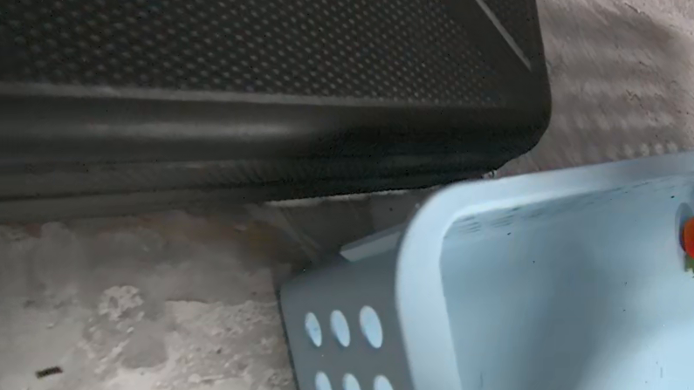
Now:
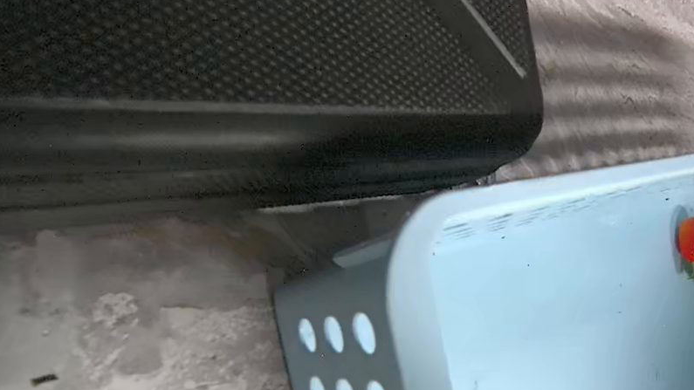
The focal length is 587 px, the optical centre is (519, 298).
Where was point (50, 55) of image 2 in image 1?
[57, 42]
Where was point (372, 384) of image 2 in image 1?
[379, 378]
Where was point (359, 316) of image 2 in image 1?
[366, 310]
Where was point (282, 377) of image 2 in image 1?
[287, 372]
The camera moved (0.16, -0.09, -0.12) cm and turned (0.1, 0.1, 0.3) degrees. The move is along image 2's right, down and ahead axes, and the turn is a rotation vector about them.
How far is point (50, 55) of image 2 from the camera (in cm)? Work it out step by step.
Match in image 1: (57, 42)
Lens distortion: small, but non-square pixels can throw off triangulation
Estimated depth: about 8.7 cm
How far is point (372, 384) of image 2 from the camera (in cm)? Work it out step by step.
Match in image 1: (379, 378)
Lens distortion: small
Corrected for the turn = (379, 378) rotated by (-0.1, -0.1, -0.3) degrees = (378, 380)
Disparity in x = 378 - 372 = 6 px, too small to triangulate
Estimated depth: about 13.3 cm
